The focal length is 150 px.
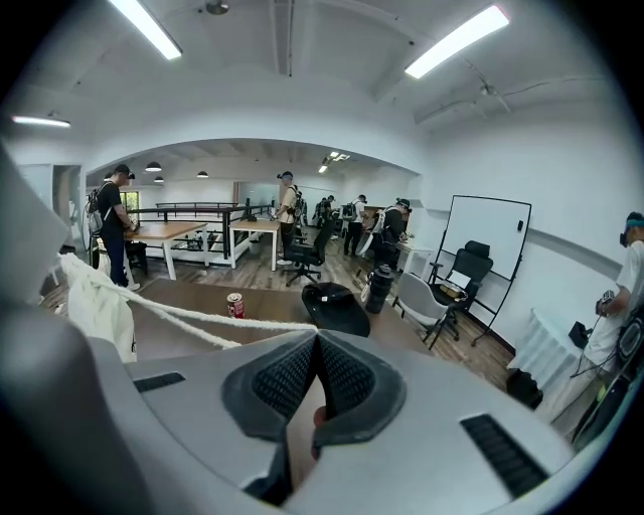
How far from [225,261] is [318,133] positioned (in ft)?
8.676

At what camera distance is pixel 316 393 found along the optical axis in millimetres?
284

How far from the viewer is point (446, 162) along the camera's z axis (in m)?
1.989

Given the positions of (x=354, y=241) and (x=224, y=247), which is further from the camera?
(x=354, y=241)

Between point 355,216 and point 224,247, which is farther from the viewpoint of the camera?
point 355,216

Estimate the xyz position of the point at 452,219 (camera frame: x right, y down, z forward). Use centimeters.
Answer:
(207.2, -53.3, 190.4)

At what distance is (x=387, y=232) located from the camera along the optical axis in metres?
2.166

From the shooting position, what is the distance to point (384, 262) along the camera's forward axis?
2.360 m

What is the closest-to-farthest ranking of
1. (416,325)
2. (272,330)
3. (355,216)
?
1. (272,330)
2. (416,325)
3. (355,216)

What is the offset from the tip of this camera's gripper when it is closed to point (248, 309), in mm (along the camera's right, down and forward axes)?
(-272, 163, 431)

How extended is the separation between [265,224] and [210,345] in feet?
8.185

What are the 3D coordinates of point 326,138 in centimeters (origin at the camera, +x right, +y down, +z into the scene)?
(10.3, -182.7, 205.7)

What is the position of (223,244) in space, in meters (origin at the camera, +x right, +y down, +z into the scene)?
(-1.699, -0.156, 2.420)

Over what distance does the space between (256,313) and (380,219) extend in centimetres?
216.7

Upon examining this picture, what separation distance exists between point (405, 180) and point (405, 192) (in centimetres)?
30.9

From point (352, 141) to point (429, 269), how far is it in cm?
265.7

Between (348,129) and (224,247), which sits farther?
(224,247)

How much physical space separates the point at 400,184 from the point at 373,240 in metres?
2.162

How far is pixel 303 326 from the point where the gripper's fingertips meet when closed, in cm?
44.8

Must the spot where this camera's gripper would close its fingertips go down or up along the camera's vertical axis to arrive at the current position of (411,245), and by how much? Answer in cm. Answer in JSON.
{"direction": "up", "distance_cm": 19.0}

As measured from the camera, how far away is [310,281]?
2.357m

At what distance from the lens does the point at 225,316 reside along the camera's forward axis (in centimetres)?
47.5

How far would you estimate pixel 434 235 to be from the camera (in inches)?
96.51

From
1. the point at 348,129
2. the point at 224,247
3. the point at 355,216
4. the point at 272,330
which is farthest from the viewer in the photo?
the point at 355,216

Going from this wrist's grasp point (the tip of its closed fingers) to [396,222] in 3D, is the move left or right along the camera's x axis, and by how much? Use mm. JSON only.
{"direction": "right", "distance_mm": 1167}

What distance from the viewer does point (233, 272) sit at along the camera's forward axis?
2.293m

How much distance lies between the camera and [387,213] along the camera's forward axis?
2171mm
